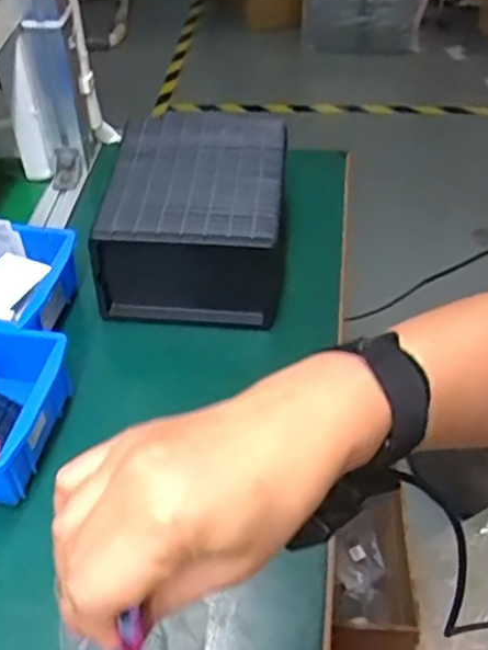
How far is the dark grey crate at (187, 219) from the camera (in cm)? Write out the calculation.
Endpoints: (187, 113), (187, 324)
Real size ≈ 20.5 cm
Size in the image = 324 - 113 = 211 px
Focal length ≈ 710 px
Distance from the camera = focal length × real size / size in the image = 710 × 20.5 / 211 = 69.0 cm
